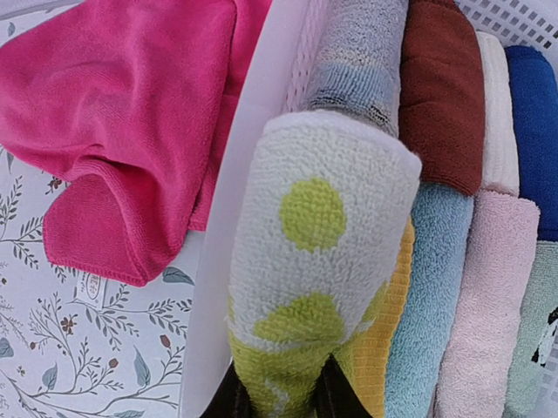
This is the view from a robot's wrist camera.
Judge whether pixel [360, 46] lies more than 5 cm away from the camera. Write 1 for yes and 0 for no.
1

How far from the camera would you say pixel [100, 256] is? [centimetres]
18.2

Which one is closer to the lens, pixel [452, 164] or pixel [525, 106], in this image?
pixel [452, 164]

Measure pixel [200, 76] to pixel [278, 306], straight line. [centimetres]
16.4

